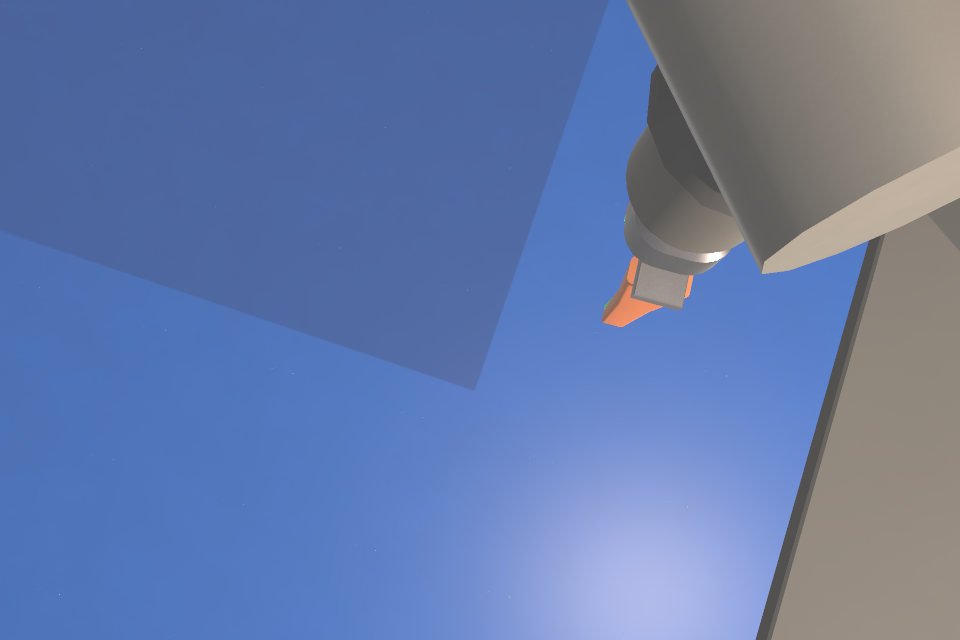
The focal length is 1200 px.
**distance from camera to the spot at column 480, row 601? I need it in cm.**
129

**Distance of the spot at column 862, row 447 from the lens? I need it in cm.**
70

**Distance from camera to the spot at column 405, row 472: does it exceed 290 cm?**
No

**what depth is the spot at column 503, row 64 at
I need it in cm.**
142

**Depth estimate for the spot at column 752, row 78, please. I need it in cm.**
32

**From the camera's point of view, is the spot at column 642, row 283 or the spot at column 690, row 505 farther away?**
spot at column 690, row 505

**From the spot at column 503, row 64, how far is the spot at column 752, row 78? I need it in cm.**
112

